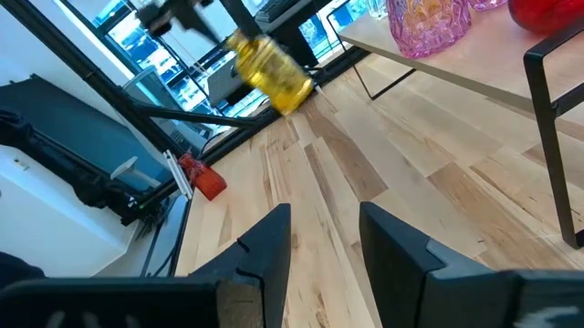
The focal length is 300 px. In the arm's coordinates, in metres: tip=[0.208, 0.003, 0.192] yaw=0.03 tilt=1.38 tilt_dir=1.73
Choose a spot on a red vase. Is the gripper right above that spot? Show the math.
Red vase: pixel (542, 16)
Spot straight below the gripper: below the picture
Error right in the picture ≈ 0.153 m
Error up in the picture ≈ 0.137 m
Picture right, in the arm's axes = (cos(yaw), sin(yaw)) = (cos(0.03), sin(0.03)) = (1.000, 0.030)
Picture up, in the arm's axes = (-sin(yaw), cos(yaw)) = (-0.030, 1.000)
Move = error right × picture right + error up × picture up = 0.153 × (1.000, 0.030) + 0.137 × (-0.030, 1.000) = (0.149, 0.142) m
Goal = tip + move = (0.208, 0.003) + (0.149, 0.142) = (0.357, 0.145) m
Distance to move = √(0.149² + 0.142²) = 0.206 m
Lined up (within 0.02 m)? 0.206 ≥ 0.02, so no
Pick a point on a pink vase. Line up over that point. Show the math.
Pink vase: pixel (429, 22)
Spot straight below the gripper: below the picture
Error right in the picture ≈ 0.108 m
Error up in the picture ≈ 0.212 m
Picture right, in the arm's axes = (cos(yaw), sin(yaw)) = (cos(0.03), sin(0.03)) = (1.000, 0.030)
Picture up, in the arm's axes = (-sin(yaw), cos(yaw)) = (-0.030, 1.000)
Move = error right × picture right + error up × picture up = 0.108 × (1.000, 0.030) + 0.212 × (-0.030, 1.000) = (0.102, 0.215) m
Goal = tip + move = (0.208, 0.003) + (0.102, 0.215) = (0.310, 0.218) m
Distance to move = √(0.102² + 0.215²) = 0.238 m
Already lined up (within 0.02 m)? 0.238 ≥ 0.02, so no
